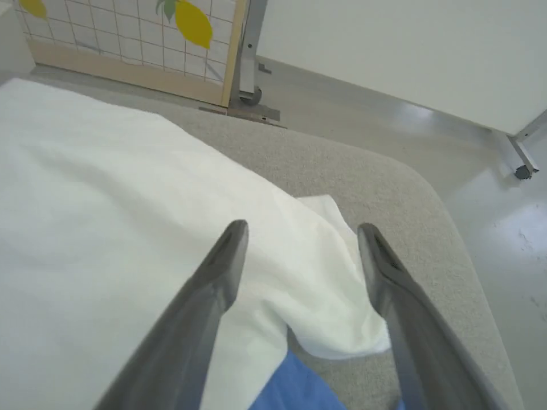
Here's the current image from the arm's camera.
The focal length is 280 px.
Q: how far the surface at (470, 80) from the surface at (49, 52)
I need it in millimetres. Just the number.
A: 1191
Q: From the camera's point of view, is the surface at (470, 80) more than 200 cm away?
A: no
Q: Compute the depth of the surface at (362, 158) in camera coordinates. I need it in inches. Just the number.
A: 12.3
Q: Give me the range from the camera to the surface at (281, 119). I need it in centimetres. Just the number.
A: 85.4
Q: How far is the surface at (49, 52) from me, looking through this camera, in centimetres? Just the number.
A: 67.7
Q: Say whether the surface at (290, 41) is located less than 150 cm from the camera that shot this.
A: yes
